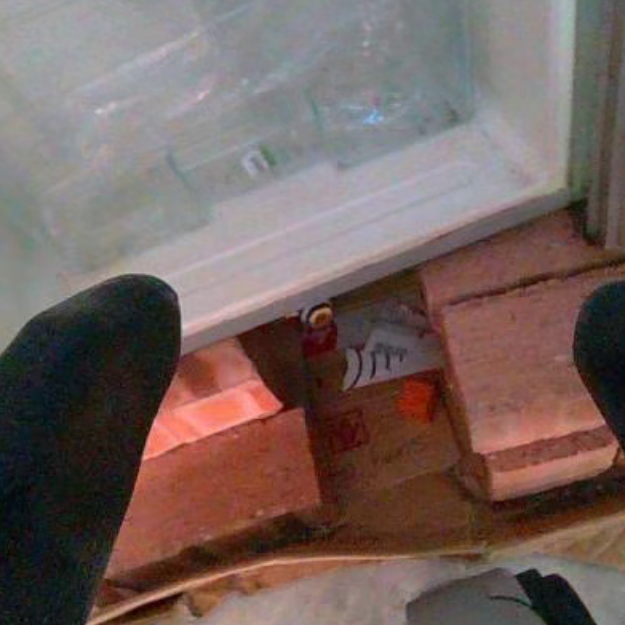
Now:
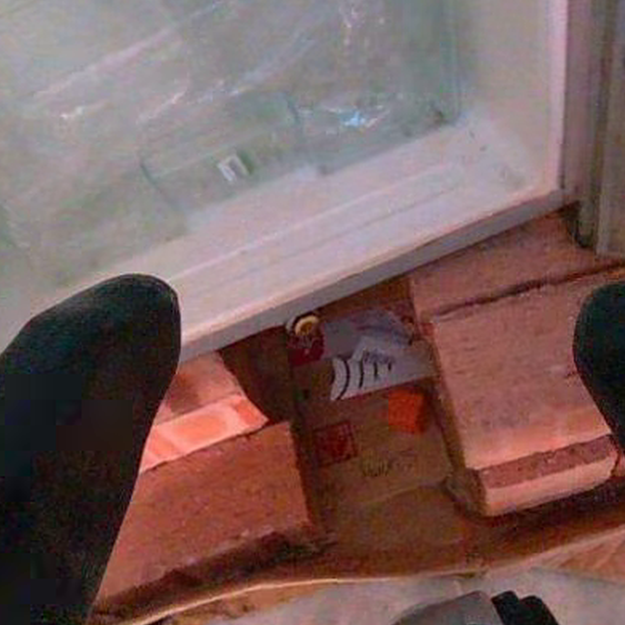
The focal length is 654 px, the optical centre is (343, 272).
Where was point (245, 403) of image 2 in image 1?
[261, 389]
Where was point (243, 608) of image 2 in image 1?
[256, 585]
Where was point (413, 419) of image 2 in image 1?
[422, 408]
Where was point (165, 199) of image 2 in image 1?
[190, 191]
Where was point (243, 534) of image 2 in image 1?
[257, 514]
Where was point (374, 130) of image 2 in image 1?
[391, 128]
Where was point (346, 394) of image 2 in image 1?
[358, 383]
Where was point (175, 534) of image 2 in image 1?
[193, 513]
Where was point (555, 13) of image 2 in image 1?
[564, 20]
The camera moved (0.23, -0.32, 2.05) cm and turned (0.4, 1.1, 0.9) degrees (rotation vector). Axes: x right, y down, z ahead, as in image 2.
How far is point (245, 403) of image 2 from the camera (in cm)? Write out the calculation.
In image 1: (261, 389)
Lens distortion: small
Without the rotation = (261, 389) rotated by (-0.4, -1.1, -0.9) degrees = (250, 395)
Parallax in y = 395 − 403 = -8 px, too small to triangulate
Depth by eye ≈ 53.4 cm
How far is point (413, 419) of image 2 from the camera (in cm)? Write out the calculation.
In image 1: (422, 408)
Lens distortion: small
Without the rotation = (422, 408) rotated by (-0.4, -1.1, -0.9) degrees = (412, 411)
Parallax in y = 411 − 419 = -8 px, too small to triangulate
Depth by eye ≈ 59.1 cm
